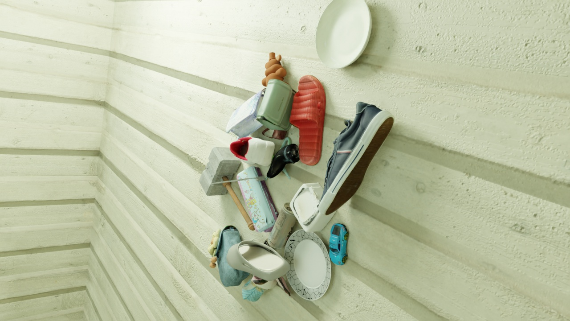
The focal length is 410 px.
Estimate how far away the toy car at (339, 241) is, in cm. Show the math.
Opposite edges: (339, 223), (337, 265)
Physical size parallel to the image plane ≈ 10.5 cm
Apparent size = √((339 − 337)² + (265 − 223)²) = 42 px
Depth = focal length × physical size / apparent size = 410 × 10.5 / 42 = 102.5 cm
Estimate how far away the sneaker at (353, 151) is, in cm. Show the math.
Opposite edges: (378, 108), (321, 212)
Physical size parallel to the image plane ≈ 28.2 cm
Apparent size = √((378 − 321)² + (212 − 108)²) = 119 px
Depth = focal length × physical size / apparent size = 410 × 28.2 / 119 = 97.2 cm
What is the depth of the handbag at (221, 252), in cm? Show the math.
Opposite edges: (225, 226), (238, 285)
Physical size parallel to the image plane ≈ 19.9 cm
Apparent size = √((238 − 225)² + (285 − 226)²) = 60 px
Depth = focal length × physical size / apparent size = 410 × 19.9 / 60 = 136.0 cm
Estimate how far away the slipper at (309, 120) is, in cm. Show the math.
Opposite edges: (311, 75), (303, 163)
Physical size parallel to the image plane ≈ 23.9 cm
Apparent size = √((311 − 303)² + (163 − 75)²) = 88 px
Depth = focal length × physical size / apparent size = 410 × 23.9 / 88 = 111.4 cm
